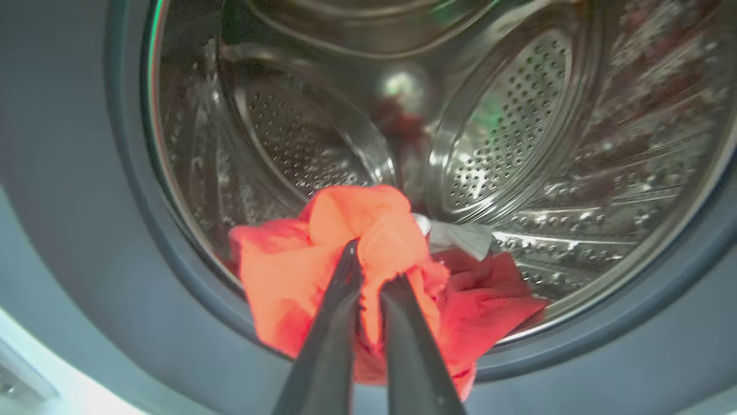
Depth-wise, which is further back, the point at <200, 395> or the point at <255, 361>? Reply in plain English.
The point at <255, 361>, by depth.
what depth is the point at <650, 376> at
Answer in cm. A rough figure will do. Reply in plain English.
I'd say 14 cm.
From where this photo was taken, how far away is the point at <161, 321> (cm)? A rough figure will do. Reply in plain English.
14 cm, roughly.
Report the depth value at the point at <561, 328>. Answer in cm. A rough figure will do. Reply in plain English.
Approximately 19 cm.
I want to know how far the point at <179, 388> is from the camera. Answer in cm. A rough figure will do. Reply in plain English.
13 cm from the camera.
